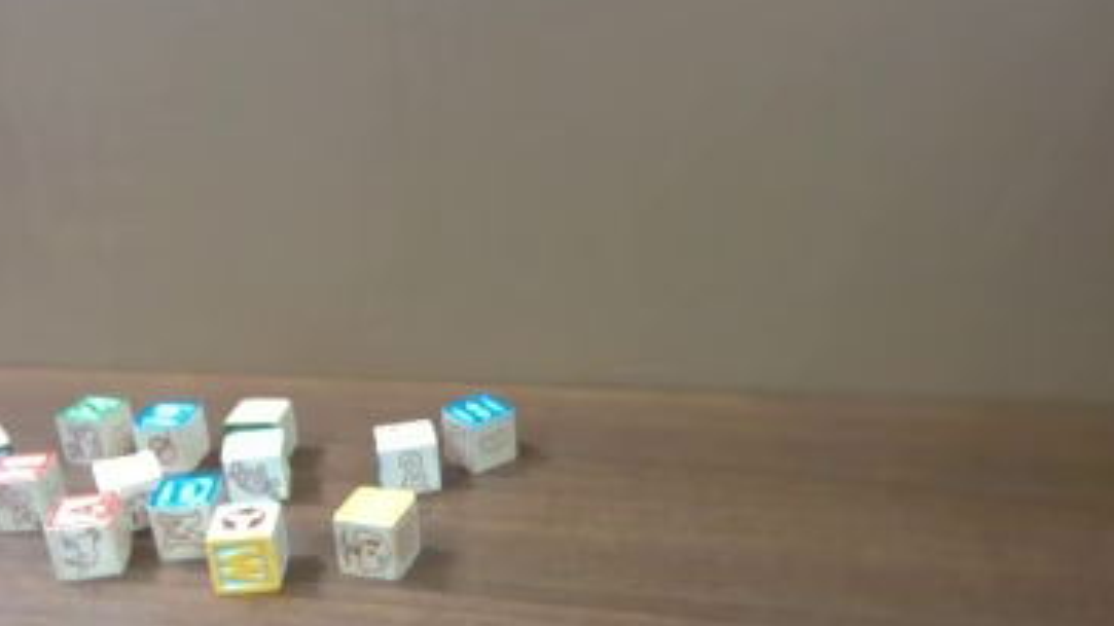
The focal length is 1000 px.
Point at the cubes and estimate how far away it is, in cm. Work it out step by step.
Pixel: (186, 510)
Edge pixels: (185, 473), (185, 559)
Span in the image = 559 - 473 = 86 px
Real span ≈ 4.1 cm
Distance = focal length · real span / span in the image = 1000 · 4.1 / 86 = 47.7 cm
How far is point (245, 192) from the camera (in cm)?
63.7
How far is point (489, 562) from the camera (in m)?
0.47
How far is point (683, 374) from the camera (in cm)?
63.5
